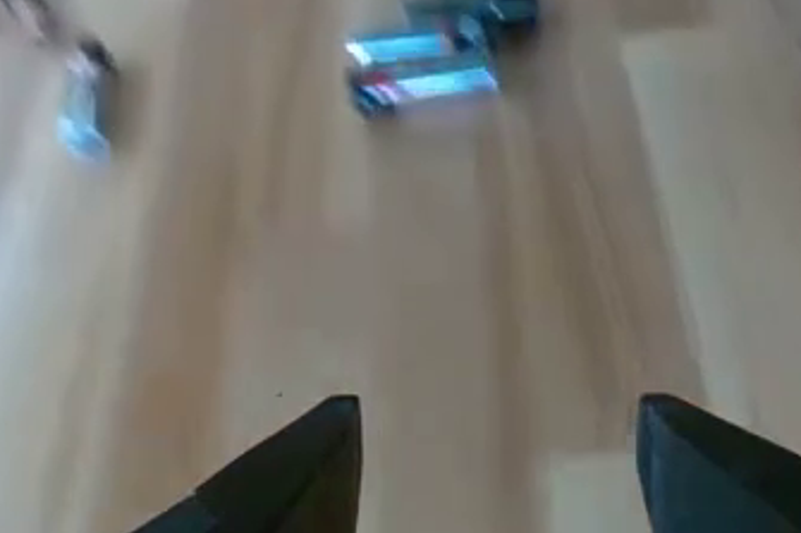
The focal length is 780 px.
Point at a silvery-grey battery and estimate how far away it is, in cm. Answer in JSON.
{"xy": [405, 84], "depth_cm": 26.0}
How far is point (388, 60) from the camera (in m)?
0.264
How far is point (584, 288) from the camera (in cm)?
21.8
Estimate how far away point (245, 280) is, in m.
0.241
